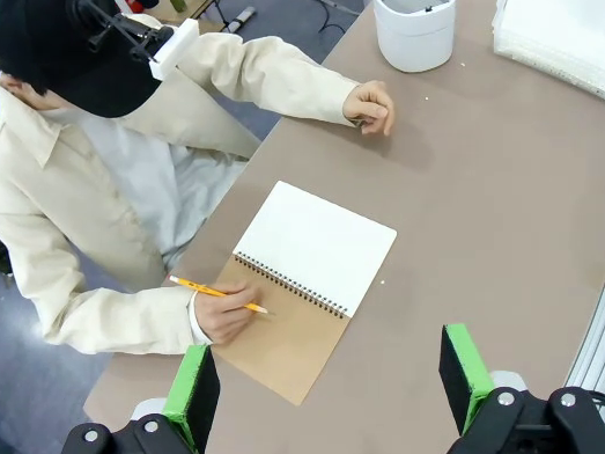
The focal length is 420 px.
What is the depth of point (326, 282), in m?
0.589
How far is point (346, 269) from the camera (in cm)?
58.9
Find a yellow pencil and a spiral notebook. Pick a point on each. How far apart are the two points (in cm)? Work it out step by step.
Yellow pencil: pixel (214, 293), depth ≈ 56.2 cm
Spiral notebook: pixel (315, 254), depth ≈ 60.9 cm
Offset across the image ≈ 14.9 cm
Depth offset = 60.9 - 56.2 = 4.7 cm
Straight-line distance = sqrt(offset across the image^2 + depth offset^2) = sqrt(14.9^2 + 4.7^2) = 15.6 cm
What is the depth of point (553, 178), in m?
0.564
